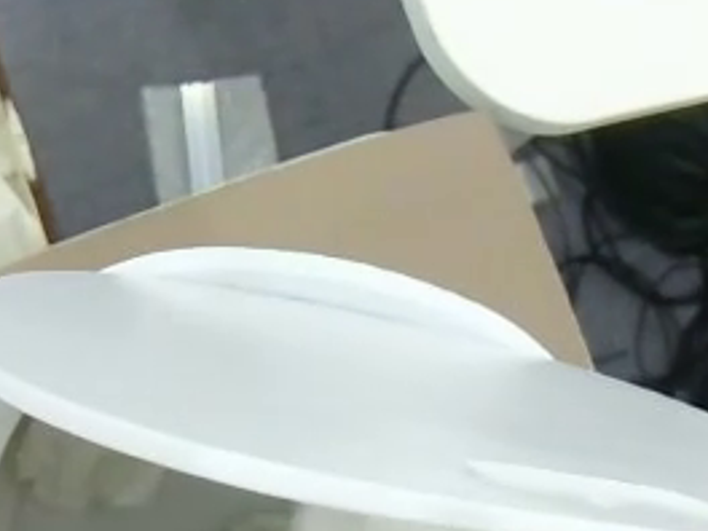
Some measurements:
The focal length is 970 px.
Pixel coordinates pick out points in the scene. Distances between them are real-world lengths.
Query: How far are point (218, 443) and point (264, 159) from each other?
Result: Approximately 115.7 cm.
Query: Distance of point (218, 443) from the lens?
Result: Roughly 6.6 cm.
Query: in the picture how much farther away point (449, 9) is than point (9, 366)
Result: I'd say 27.9 cm.
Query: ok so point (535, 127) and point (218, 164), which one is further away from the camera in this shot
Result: Point (218, 164).
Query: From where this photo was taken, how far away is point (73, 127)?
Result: Roughly 117.6 cm from the viewpoint.
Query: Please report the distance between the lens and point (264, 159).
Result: About 121.0 cm.
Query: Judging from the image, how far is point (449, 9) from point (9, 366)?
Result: Somewhere around 30.4 cm.
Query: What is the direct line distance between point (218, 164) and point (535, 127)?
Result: Roughly 85.8 cm.
